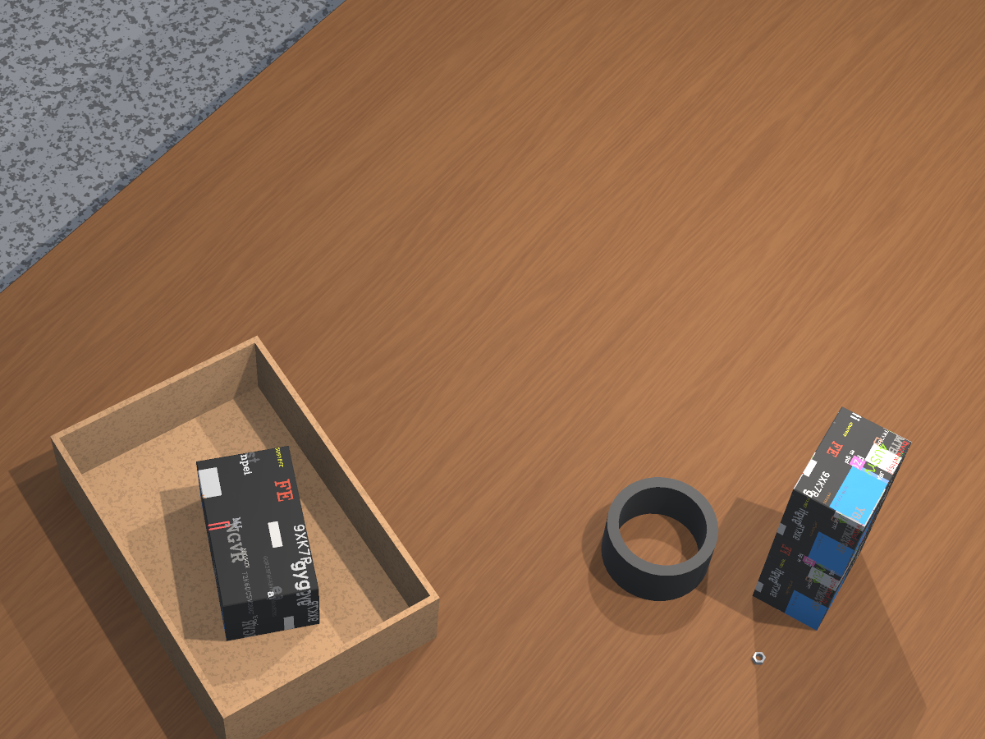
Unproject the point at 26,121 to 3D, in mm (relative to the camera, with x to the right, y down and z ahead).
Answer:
(-725, -386, 3068)

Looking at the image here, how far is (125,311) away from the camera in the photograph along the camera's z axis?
6.008 feet

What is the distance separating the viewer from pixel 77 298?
1.84 metres

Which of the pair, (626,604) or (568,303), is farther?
(568,303)

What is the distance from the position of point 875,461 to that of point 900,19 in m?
0.70

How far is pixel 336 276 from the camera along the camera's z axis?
1867mm

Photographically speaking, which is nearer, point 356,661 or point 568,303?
point 356,661

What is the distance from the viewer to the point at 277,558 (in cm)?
162.4

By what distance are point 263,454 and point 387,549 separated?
0.440 ft

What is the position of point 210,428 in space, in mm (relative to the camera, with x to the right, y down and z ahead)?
(-252, 53, 1765)

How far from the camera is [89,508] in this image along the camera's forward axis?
1.66 m

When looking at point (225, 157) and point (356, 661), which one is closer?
point (356, 661)

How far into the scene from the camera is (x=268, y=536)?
1635mm

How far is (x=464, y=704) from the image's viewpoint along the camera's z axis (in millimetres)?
1639

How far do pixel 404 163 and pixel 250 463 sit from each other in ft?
1.35

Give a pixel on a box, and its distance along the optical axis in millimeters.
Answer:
(258,543), 1631 millimeters

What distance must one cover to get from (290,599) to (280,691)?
0.278ft

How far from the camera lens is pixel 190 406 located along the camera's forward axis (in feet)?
5.75
